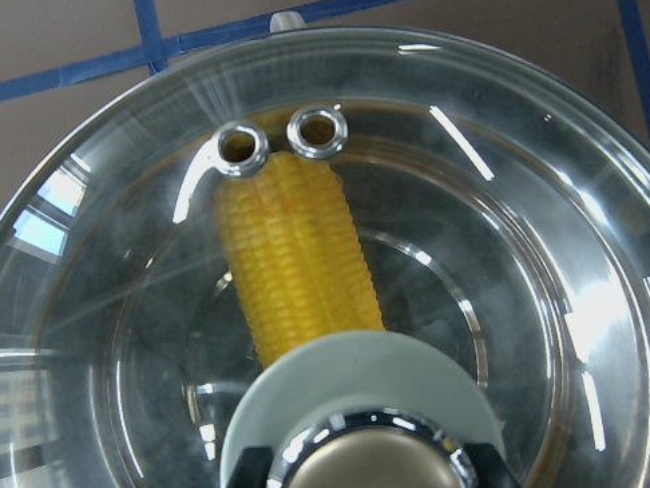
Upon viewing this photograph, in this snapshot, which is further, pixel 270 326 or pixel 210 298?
pixel 210 298

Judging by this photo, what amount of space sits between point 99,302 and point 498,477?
0.151 m

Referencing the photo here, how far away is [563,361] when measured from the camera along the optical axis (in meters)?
0.226

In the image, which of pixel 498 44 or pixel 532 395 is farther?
pixel 498 44

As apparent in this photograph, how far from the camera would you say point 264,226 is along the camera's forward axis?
22.0cm

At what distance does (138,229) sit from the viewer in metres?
0.219

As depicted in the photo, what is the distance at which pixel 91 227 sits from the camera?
0.205 metres

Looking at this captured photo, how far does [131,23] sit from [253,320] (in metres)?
0.180

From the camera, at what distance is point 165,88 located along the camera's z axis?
0.613ft

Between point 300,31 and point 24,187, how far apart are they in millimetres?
94

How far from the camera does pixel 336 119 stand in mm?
204

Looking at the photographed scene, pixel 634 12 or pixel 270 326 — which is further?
pixel 634 12

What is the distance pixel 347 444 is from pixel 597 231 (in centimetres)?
11.0

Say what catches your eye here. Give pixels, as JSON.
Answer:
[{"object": "glass", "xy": [300, 262]}]

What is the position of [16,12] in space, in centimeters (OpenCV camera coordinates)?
(-15.7, -11.8, 31.4)

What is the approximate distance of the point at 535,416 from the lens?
232 mm

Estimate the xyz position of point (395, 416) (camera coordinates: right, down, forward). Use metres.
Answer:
(0.016, 0.039, 0.140)

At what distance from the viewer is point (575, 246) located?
202 mm
